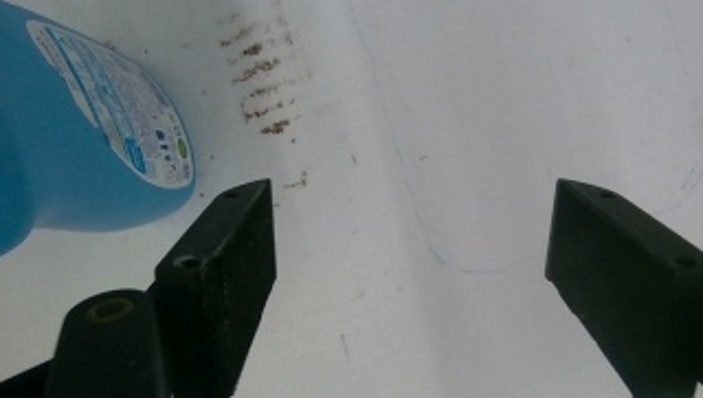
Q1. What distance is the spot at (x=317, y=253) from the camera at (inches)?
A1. Estimated at 10.8 inches.

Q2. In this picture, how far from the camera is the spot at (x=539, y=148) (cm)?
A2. It's about 27.3 centimetres away.

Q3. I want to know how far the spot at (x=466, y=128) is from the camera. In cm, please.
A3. Its depth is about 27.2 centimetres.

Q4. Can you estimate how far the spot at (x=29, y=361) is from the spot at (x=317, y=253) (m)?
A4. Close to 0.173 metres.

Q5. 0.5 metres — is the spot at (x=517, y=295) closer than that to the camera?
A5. Yes

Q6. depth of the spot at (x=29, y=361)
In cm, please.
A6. The camera is 27.6 centimetres from the spot at (x=29, y=361).

